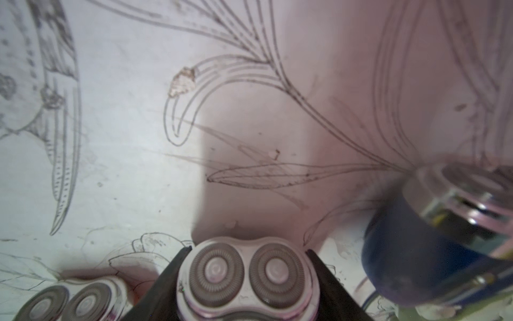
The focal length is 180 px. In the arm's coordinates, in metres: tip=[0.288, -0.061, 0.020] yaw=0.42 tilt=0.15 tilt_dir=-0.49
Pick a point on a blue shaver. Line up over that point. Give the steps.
Blue shaver: pixel (246, 275)
Going straight down, the gripper lands at: (246, 242)
Gap right in the picture ≈ -0.002 m
Gap up in the picture ≈ 0.026 m (as if seen from straight overhead; perspective puts the point's pixel below the landing spot)
Picture right, in the arm's axes = (cos(yaw), sin(yaw)) = (cos(0.42), sin(0.42)) = (0.913, 0.408)
Picture up, in the arm's axes = (-sin(yaw), cos(yaw)) = (-0.408, 0.913)
Move = gap right × picture right + gap up × picture up = -0.002 × (0.913, 0.408) + 0.026 × (-0.408, 0.913) = (-0.012, 0.023) m
Goal = tip + move = (0.288, -0.061) + (-0.012, 0.023) = (0.276, -0.038) m
Distance to move = √((-0.012)² + 0.023²) = 0.026 m
Lined up to begin with (within 0.02 m)? 0.026 ≥ 0.02, so no
